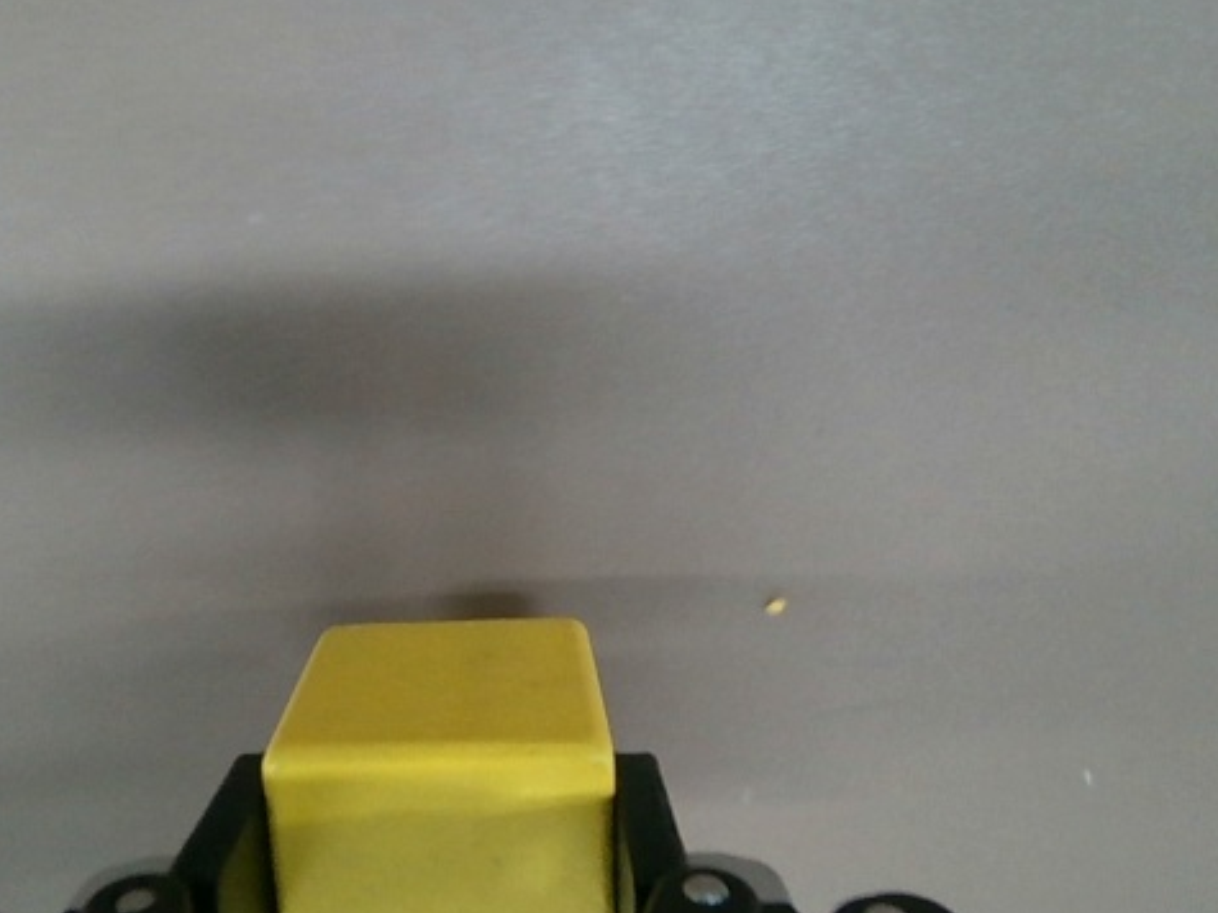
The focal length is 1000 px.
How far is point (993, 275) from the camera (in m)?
0.193
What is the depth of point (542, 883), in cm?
13.4
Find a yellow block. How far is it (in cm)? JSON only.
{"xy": [439, 757], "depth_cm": 13.3}
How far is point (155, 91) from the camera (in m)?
0.186
